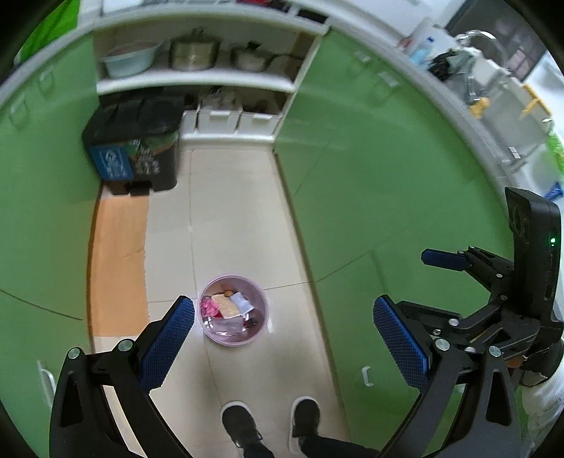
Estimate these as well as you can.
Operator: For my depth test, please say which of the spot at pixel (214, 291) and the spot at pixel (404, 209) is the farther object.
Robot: Probably the spot at pixel (214, 291).
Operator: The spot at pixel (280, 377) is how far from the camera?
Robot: 70.3 centimeters.
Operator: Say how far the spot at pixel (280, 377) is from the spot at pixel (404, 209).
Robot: About 71.1 centimeters apart.
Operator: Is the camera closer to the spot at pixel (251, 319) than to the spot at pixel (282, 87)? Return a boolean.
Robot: true
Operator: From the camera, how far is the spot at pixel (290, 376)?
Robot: About 71.4 centimeters.
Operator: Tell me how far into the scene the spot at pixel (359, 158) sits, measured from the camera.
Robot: 56.0 centimeters from the camera.
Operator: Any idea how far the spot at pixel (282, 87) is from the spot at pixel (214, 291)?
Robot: It comes to 91.8 centimeters.
